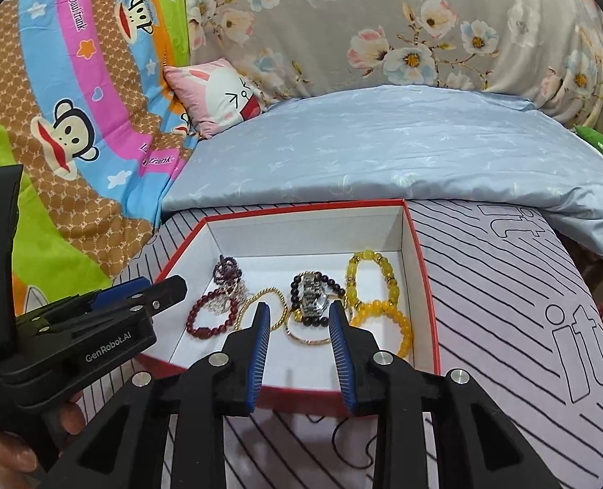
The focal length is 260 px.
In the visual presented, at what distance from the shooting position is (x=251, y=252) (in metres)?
0.312

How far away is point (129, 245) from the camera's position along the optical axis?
42.2 centimetres

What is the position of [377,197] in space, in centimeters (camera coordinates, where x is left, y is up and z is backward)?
(-10.7, 6.6, -34.9)

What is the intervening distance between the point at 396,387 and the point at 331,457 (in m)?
0.124

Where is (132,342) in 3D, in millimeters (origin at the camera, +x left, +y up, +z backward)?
(75, -44, -91)

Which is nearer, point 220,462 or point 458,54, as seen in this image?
point 220,462

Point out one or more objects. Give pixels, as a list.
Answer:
- dark red bead bracelet (209, 331)
- pale yellow bracelet (369, 277)
- purple bead strand (226, 267)
- gold chain bracelet (273, 294)
- orange-yellow bracelet (396, 324)

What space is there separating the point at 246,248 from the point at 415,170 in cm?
26.2

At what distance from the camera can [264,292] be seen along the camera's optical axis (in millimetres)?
265

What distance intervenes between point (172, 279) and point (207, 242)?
141 millimetres

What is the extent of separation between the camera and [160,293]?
0.460ft

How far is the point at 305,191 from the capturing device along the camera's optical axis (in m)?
0.374

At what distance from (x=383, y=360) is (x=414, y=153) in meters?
0.409

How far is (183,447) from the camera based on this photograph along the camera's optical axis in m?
0.041

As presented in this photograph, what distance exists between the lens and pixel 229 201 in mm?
422

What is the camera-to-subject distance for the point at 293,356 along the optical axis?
0.662ft

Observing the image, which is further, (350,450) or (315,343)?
(315,343)

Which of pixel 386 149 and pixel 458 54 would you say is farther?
pixel 458 54
